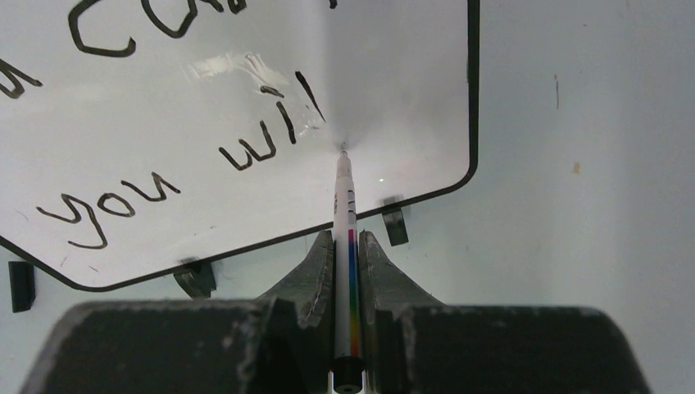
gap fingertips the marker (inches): 2.7
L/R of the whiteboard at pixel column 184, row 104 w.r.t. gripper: left
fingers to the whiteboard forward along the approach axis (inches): 2.5
